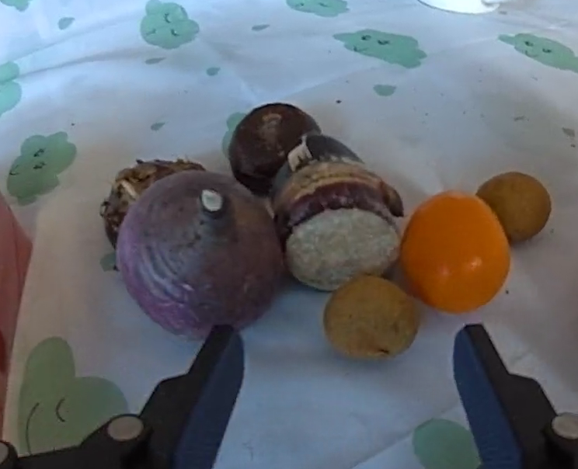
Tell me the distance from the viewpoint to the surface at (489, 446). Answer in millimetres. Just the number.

75

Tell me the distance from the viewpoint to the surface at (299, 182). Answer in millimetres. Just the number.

151

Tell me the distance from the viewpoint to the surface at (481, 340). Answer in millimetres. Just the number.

95

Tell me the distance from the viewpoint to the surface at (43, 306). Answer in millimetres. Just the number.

168

